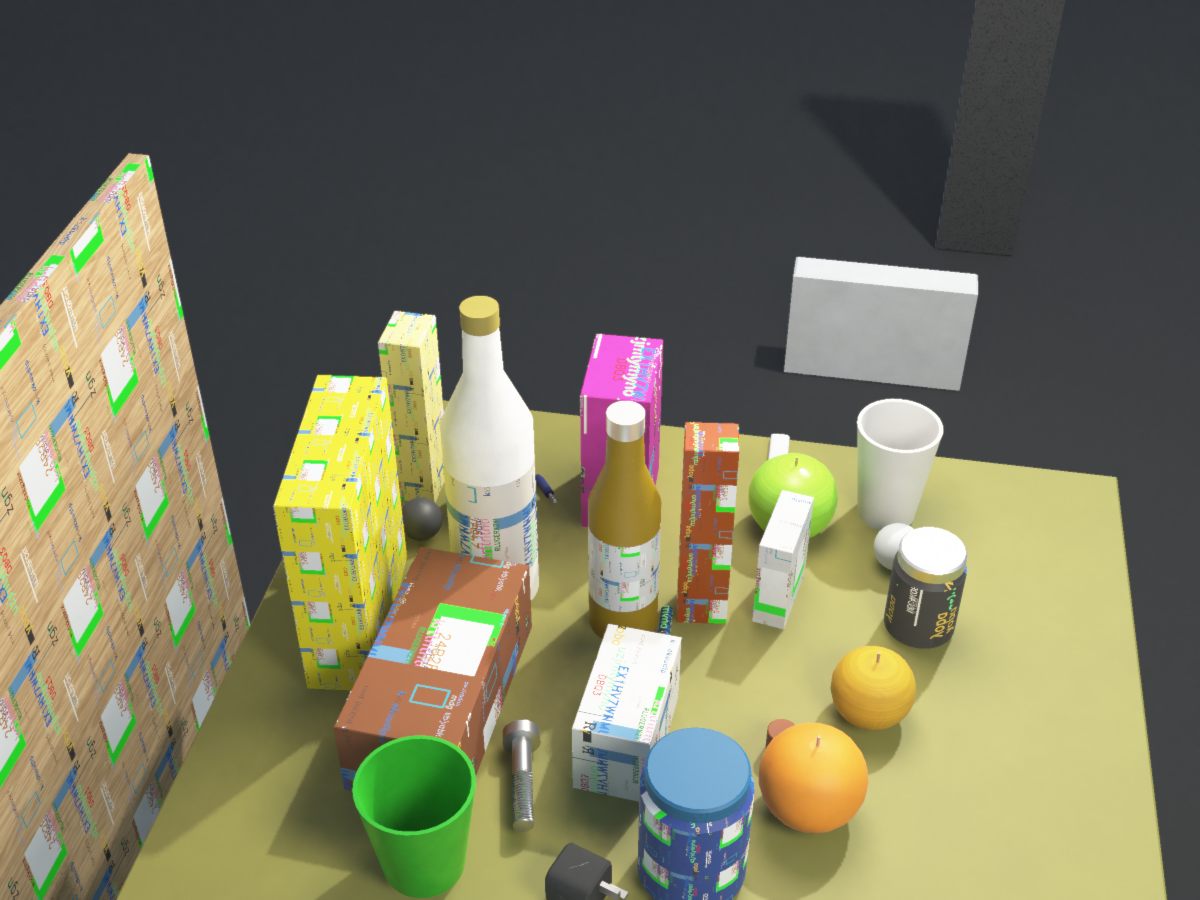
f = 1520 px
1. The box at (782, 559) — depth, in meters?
1.27
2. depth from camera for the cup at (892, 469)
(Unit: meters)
1.35
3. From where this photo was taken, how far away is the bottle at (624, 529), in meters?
1.22
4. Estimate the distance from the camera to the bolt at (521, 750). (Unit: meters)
1.19
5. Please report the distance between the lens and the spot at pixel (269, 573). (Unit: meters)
2.43
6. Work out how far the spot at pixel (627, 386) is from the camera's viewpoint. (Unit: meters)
1.33
